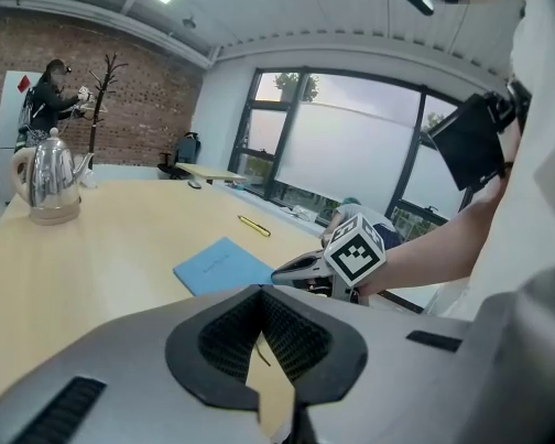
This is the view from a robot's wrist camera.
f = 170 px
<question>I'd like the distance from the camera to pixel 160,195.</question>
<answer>~59.7 cm</answer>
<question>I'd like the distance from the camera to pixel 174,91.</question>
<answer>~223.2 cm</answer>
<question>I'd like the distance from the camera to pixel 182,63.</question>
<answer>~202.0 cm</answer>
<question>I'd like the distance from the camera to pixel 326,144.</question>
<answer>~219.8 cm</answer>
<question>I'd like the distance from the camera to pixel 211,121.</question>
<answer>~268.4 cm</answer>
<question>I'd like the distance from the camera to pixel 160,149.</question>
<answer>~255.5 cm</answer>
